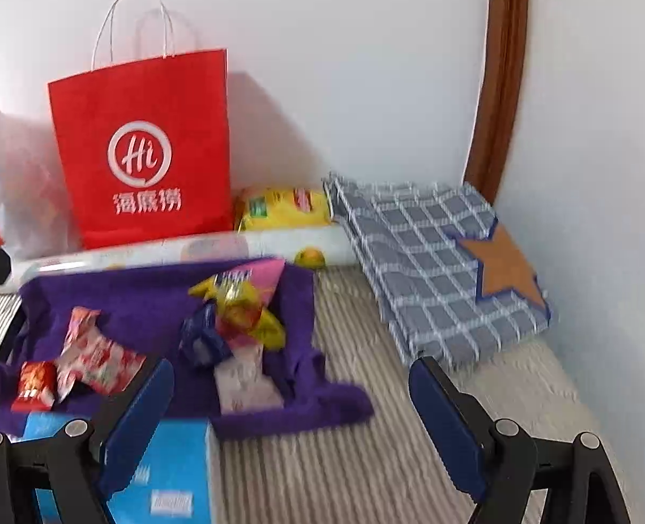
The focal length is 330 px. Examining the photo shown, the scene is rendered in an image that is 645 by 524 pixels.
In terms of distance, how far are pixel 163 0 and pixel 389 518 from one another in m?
0.630

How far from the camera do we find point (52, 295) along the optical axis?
1.021ft

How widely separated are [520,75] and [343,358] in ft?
1.823

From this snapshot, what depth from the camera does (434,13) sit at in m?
0.404

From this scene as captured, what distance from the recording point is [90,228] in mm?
372

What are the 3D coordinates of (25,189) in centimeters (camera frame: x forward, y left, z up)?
(29.9, 39.2, 10.3)

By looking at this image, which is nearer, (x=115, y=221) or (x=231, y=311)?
(x=231, y=311)

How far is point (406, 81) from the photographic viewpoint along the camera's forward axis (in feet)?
1.553

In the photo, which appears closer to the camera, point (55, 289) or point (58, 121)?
point (58, 121)

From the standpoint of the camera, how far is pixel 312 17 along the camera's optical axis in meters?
0.381

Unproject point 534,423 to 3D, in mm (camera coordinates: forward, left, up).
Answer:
(260, -225, -164)

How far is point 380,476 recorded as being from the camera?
0.221m

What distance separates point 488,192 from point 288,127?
1.311ft

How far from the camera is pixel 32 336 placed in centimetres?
26.0

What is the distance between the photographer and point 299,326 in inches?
11.89

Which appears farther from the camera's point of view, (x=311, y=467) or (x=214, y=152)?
(x=214, y=152)

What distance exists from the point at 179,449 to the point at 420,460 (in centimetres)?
19.1
